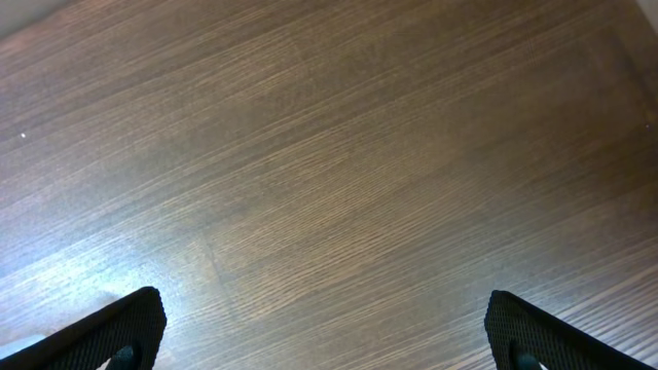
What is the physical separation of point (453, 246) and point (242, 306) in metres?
0.21

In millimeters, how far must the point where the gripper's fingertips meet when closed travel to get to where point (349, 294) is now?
238

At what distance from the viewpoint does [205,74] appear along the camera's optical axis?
341mm

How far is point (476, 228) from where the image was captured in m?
0.32

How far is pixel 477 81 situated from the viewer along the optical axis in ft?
1.07

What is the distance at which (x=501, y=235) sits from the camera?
316mm

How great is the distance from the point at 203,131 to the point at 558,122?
0.35 m

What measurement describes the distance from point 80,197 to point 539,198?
457mm

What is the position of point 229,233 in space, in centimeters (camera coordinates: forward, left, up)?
(33.0, 9.5, -5.0)

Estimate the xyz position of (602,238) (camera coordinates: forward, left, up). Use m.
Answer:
(0.311, -0.261, -0.052)

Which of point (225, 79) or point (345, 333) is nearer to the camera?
point (345, 333)

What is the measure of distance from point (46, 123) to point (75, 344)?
15.28 inches

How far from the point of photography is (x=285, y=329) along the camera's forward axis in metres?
0.32

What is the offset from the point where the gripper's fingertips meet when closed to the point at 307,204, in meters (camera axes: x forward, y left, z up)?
(0.233, 0.017, 0.015)

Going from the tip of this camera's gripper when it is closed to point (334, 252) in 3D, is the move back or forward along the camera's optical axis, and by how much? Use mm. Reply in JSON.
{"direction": "forward", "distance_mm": 229}

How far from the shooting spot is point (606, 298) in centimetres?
30.8

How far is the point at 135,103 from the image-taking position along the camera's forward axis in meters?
0.34

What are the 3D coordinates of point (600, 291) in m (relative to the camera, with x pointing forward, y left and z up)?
(0.308, -0.257, -0.101)

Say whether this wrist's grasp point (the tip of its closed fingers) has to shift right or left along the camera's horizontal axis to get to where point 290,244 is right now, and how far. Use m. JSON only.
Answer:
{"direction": "left", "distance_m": 0.034}

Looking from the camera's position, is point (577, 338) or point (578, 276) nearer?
point (577, 338)

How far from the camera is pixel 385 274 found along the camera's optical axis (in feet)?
1.05

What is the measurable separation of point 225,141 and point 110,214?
0.14 m

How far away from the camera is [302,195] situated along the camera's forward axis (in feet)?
1.08

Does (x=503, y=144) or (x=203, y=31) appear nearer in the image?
(x=503, y=144)

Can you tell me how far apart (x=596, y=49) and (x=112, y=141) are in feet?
1.62
